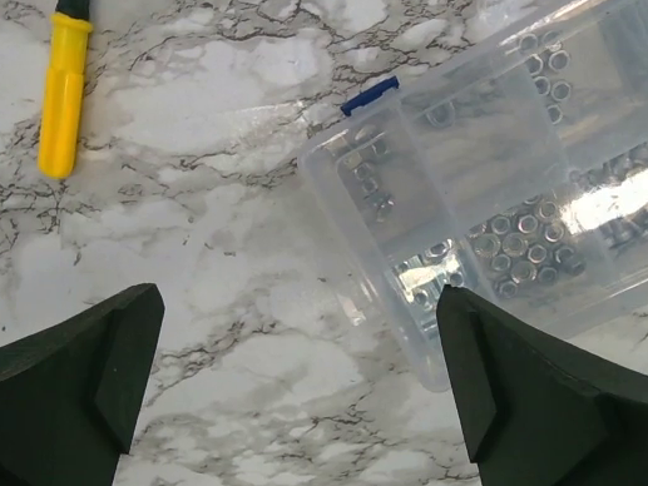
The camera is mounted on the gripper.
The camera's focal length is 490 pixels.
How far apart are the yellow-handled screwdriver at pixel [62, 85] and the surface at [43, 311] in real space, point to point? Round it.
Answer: I get 14 cm.
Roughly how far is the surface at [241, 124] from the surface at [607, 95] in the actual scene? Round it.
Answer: That's roughly 18 cm.
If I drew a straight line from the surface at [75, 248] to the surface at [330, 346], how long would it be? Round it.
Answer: Approximately 16 cm.
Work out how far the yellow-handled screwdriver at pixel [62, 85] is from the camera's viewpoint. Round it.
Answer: Somewhere near 24 cm.
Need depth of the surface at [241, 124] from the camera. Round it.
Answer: Looks like 25 cm.
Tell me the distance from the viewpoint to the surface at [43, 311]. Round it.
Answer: 29 cm.
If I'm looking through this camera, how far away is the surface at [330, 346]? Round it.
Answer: Estimated at 28 cm.
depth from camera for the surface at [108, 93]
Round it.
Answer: Estimated at 26 cm.
